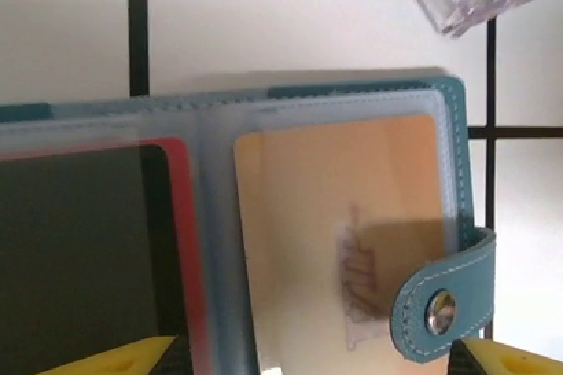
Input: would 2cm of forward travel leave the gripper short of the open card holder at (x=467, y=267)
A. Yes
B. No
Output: A. Yes
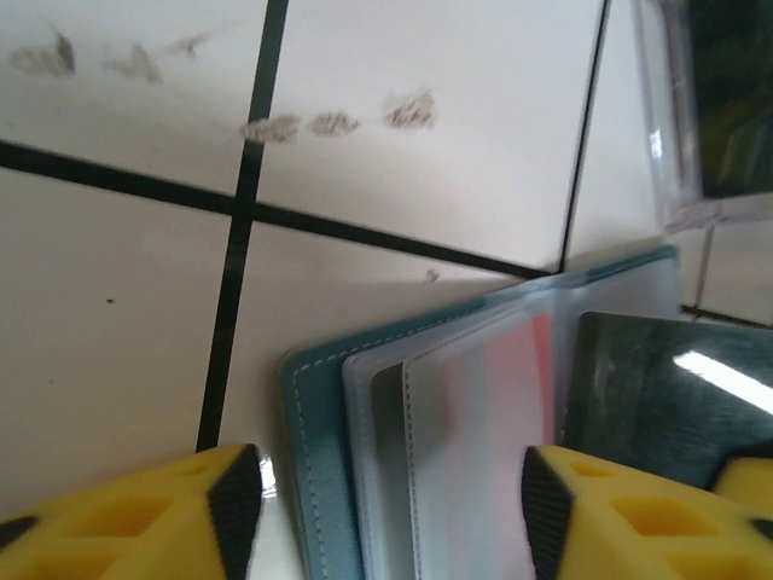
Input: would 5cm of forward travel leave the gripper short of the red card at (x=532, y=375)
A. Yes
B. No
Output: B. No
